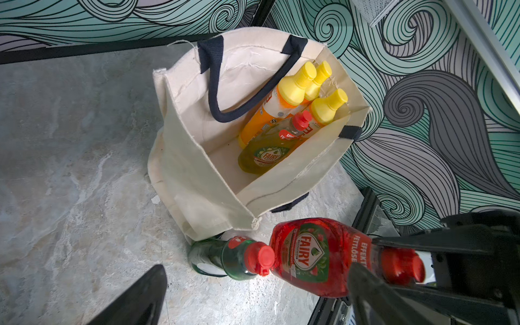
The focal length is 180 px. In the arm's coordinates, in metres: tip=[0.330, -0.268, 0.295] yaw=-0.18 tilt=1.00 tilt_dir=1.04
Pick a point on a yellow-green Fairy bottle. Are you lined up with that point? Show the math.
Yellow-green Fairy bottle: at (267, 152)
Where the gripper would land, going straight down: (180, 262)
Gap right in the picture ~ 0.125 m
Gap up in the picture ~ 0.194 m
Picture right, in the arm's axes = (cos(yaw), sin(yaw)) = (cos(-0.18), sin(-0.18)) = (0.984, -0.179)
Picture up, in the arm's axes = (-sin(yaw), cos(yaw)) = (0.179, 0.984)
Move = gap right * picture right + gap up * picture up = 0.125 * (0.984, -0.179) + 0.194 * (0.179, 0.984) = (0.158, 0.169) m
Target = tip + move = (0.330, -0.268) + (0.158, 0.169) = (0.488, -0.099) m
Length of the move = sqrt(0.158**2 + 0.169**2) = 0.231 m
Lined up (within 0.02 m)? 0.231 >= 0.02, so no
